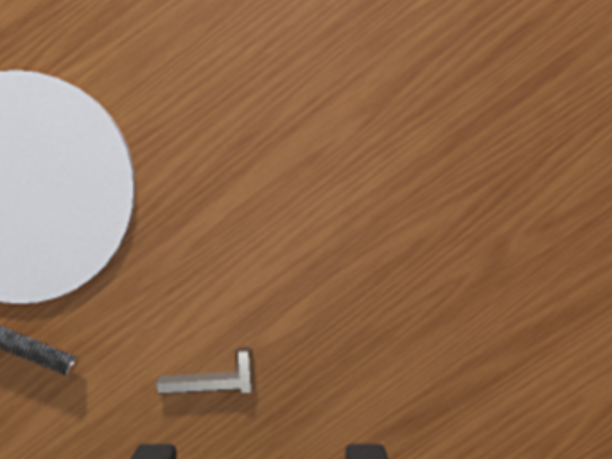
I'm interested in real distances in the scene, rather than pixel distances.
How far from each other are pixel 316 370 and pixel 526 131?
0.386ft

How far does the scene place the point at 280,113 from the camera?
195 mm

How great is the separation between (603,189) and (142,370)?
18.4 cm

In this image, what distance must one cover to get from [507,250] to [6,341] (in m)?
0.184

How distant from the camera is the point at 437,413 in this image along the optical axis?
0.677 ft

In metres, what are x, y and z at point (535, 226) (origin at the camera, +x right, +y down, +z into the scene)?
(0.085, -0.001, 0.201)

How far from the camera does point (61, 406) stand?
204 mm

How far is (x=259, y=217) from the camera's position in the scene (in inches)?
7.81

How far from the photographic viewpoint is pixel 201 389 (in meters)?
0.198

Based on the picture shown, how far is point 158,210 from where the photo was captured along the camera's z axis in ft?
0.648

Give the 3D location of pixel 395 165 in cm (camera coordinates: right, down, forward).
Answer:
(3.3, -2.4, 19.8)

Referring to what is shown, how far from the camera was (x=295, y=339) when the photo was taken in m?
0.203

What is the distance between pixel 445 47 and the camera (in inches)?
7.63
